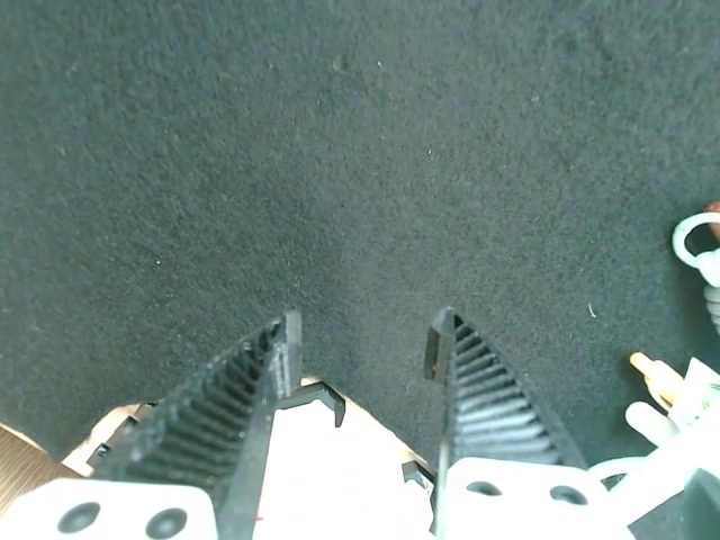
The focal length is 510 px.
Input: Distance of the spot at (x=650, y=250) from the lens (cm)? Format: JSON
Output: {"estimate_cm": 17.7}
Input: The spot at (x=219, y=144) is how far from the spot at (x=63, y=424) (cm)? Format: JSON
Output: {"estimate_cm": 15.2}
Input: How far is the spot at (x=219, y=144) from where the picture was taken (cm)? Format: JSON
Output: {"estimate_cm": 20.0}
Input: The spot at (x=257, y=357) and the spot at (x=38, y=167): which of them is farther from the lens? Format: JSON
Output: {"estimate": "spot at (x=38, y=167)"}
Input: What's the 3D distance the spot at (x=231, y=275) to the spot at (x=510, y=133) (cm)? Format: JSON
Output: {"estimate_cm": 12.0}
